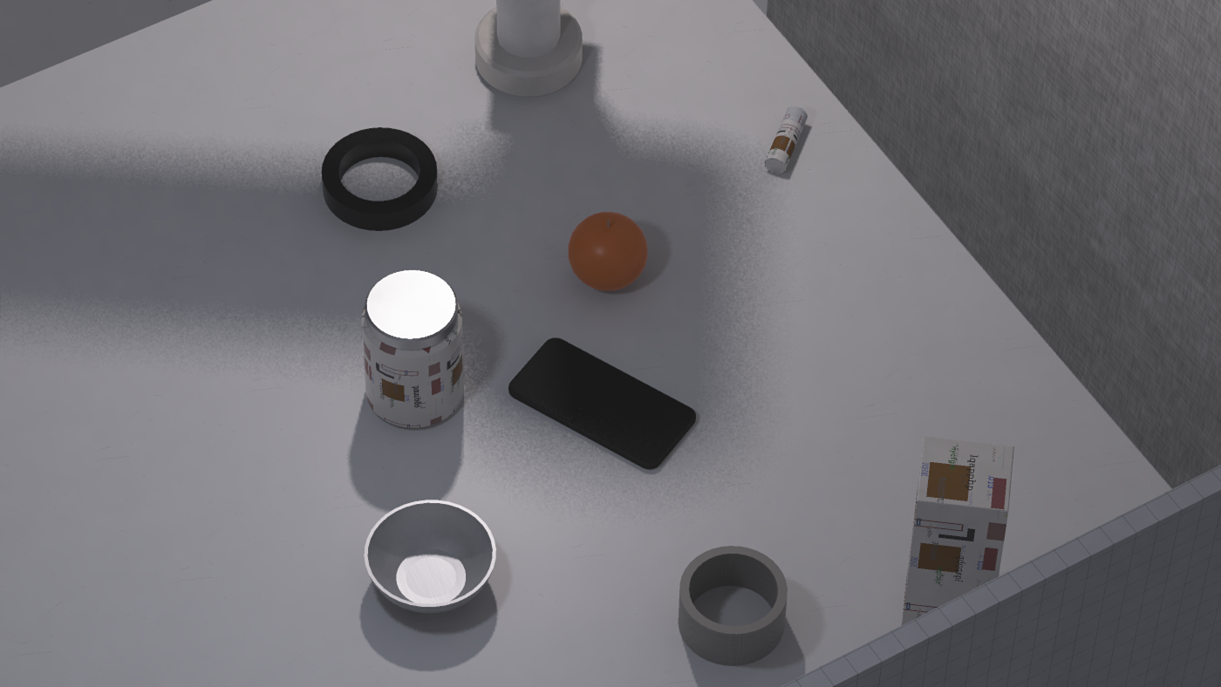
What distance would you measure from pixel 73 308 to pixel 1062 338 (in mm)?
1060

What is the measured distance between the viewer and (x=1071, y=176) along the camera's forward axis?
3928 mm

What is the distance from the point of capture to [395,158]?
12.323 feet

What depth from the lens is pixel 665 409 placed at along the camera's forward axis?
140.26 inches

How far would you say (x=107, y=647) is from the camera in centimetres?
340.3

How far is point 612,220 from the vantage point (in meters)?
3.62

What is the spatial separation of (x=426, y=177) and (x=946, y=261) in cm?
49.0

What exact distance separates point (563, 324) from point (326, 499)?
0.29 m

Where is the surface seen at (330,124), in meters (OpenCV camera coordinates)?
(-0.267, -0.209, 3.784)

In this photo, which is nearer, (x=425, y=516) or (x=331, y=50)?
(x=425, y=516)

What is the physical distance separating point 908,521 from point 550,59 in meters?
0.61

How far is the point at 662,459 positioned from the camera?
3531 millimetres

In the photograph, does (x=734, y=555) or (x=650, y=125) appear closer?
(x=734, y=555)

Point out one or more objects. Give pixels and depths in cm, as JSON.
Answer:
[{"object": "phone", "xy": [602, 403], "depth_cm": 356.6}]

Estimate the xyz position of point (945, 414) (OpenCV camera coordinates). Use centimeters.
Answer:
(30.2, 6.4, 357.3)

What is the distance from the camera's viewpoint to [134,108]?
12.445 ft

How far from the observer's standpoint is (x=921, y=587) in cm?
334.7
